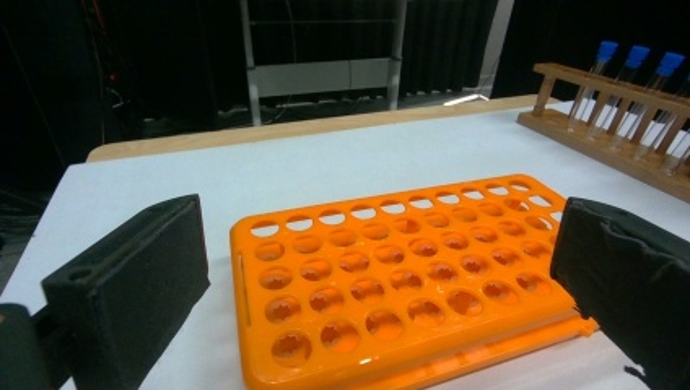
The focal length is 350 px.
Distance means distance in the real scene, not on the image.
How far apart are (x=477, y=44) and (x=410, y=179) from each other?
2.57 metres

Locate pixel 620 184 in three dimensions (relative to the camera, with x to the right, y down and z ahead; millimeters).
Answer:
(304, -12, 386)

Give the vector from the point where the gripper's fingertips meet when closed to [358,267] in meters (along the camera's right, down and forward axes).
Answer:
(-0.001, 0.035, 0.096)

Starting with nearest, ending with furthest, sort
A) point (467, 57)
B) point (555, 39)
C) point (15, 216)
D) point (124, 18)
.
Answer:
point (15, 216)
point (555, 39)
point (124, 18)
point (467, 57)

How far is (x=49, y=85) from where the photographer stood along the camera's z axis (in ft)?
3.63

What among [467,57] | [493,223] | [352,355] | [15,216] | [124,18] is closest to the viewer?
[352,355]

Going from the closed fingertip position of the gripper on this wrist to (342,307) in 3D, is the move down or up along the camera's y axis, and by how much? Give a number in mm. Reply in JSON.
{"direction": "down", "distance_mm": 50}

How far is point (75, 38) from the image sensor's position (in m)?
1.11

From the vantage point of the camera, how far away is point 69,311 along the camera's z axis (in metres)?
0.06

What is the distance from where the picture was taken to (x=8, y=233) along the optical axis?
1.16 metres

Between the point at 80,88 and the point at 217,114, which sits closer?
the point at 80,88

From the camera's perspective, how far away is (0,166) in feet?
3.58

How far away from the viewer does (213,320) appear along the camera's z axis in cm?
22.8

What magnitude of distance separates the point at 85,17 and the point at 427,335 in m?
1.49

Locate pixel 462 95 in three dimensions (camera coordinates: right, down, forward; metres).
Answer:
(0.877, -0.750, 2.623)

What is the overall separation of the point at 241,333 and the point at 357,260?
0.08 meters

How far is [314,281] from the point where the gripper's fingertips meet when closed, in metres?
0.09

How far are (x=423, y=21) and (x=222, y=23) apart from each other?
1247 millimetres

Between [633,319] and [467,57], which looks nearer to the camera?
[633,319]

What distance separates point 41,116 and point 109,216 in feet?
3.74

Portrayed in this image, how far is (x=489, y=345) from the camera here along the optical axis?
7.31 inches

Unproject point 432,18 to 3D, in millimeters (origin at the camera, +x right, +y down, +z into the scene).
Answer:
(566, -1155, 2290)

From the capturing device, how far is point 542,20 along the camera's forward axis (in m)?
1.35

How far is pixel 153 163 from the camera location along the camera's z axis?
397mm

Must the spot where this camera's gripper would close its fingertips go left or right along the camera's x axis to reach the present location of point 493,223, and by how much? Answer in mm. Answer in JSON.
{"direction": "right", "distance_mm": 92}

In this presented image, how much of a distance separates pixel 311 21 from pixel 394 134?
1.70m

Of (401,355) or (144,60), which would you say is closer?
(401,355)
